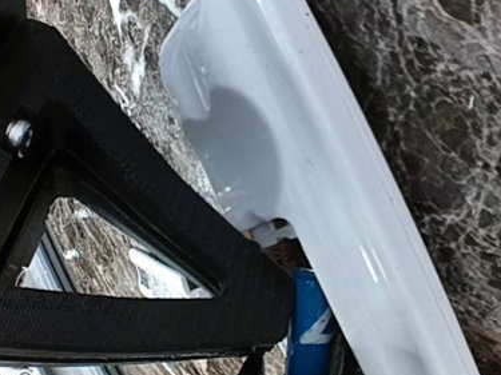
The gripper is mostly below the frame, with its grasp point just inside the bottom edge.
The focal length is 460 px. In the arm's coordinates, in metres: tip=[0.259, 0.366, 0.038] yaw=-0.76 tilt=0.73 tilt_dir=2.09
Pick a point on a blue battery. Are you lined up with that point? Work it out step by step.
Blue battery: pixel (313, 324)
Where the gripper would land if lowered straight down: (358, 323)
Gap right in the image ≈ 0.001 m
Gap up in the image ≈ 0.012 m
Image right, in the arm's axes = (cos(yaw), sin(yaw)) = (cos(-0.76), sin(-0.76)) = (0.725, -0.689)
Image up, in the arm's axes = (-sin(yaw), cos(yaw)) = (0.689, 0.725)
Move = gap right × image right + gap up × image up = 0.001 × (0.725, -0.689) + 0.012 × (0.689, 0.725) = (0.009, 0.008) m
New position = tip + move = (0.259, 0.366) + (0.009, 0.008) = (0.268, 0.374) m
Distance to move = √(0.009² + 0.008²) = 0.012 m
Lined up (within 0.02 m)? 0.012 < 0.02, so yes
